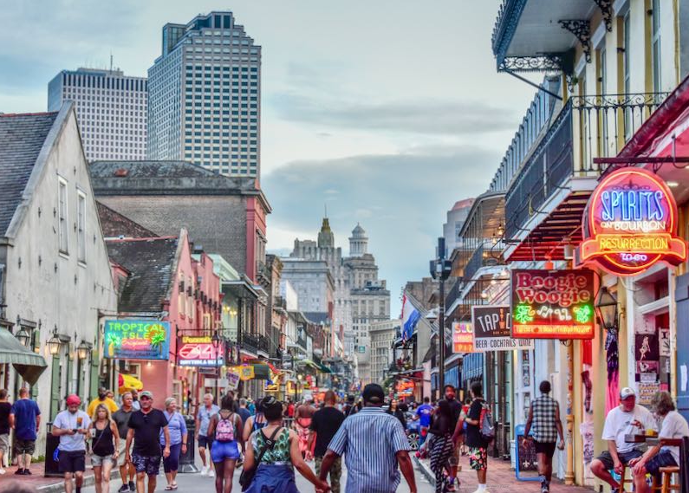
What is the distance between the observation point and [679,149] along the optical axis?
1206 cm

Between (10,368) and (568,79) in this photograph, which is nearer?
(568,79)

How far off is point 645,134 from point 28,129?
2108 centimetres

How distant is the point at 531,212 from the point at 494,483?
6.37 m

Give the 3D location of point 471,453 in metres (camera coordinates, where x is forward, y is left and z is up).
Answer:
(20.00, -2.06, -3.35)

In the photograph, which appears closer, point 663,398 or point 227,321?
point 663,398

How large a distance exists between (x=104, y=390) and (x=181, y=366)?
2462 centimetres

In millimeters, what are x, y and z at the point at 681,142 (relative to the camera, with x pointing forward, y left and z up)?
(11759, -3203, 988)

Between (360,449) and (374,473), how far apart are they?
9.5 inches

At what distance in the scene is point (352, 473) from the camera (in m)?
10.5

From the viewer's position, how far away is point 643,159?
12.2 metres

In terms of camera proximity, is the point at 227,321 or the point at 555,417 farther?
the point at 227,321

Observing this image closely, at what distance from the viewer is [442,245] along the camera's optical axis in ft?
116

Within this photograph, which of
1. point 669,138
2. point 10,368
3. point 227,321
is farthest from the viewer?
point 227,321

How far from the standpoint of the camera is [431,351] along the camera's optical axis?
74.2 m

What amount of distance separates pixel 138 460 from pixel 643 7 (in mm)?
9327

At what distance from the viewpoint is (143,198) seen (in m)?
67.9

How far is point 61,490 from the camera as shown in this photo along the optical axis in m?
20.8

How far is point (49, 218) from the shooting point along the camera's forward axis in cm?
2950

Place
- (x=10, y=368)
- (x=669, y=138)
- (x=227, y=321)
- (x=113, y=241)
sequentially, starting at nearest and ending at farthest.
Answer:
(x=669, y=138)
(x=10, y=368)
(x=113, y=241)
(x=227, y=321)

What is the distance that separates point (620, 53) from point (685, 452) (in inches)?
292

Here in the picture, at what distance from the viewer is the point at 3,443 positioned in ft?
75.7

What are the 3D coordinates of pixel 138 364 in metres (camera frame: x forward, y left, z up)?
(45.03, 7.50, -4.29)
